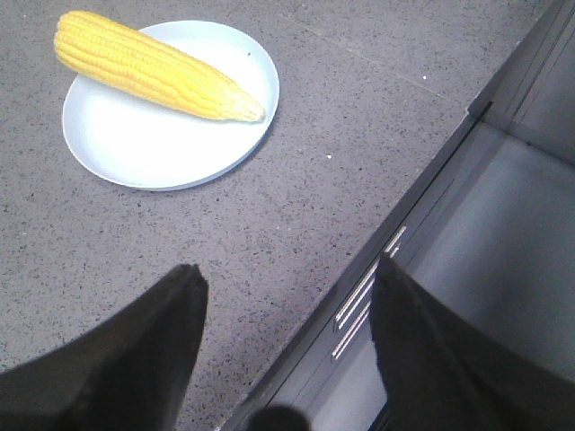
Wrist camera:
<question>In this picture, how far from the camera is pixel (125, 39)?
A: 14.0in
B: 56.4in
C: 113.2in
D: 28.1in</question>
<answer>A</answer>
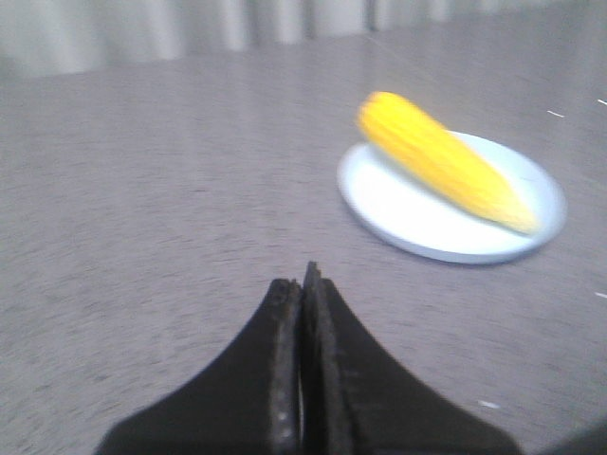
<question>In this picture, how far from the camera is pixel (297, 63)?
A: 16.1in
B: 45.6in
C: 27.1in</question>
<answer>C</answer>
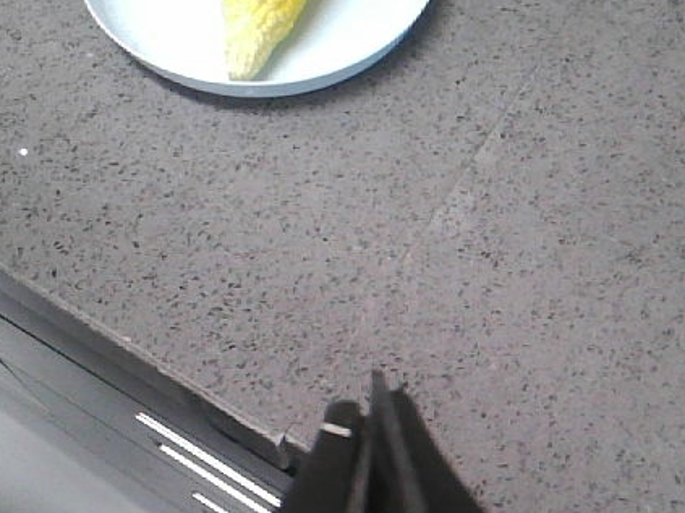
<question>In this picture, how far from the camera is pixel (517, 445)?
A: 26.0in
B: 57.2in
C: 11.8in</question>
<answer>C</answer>
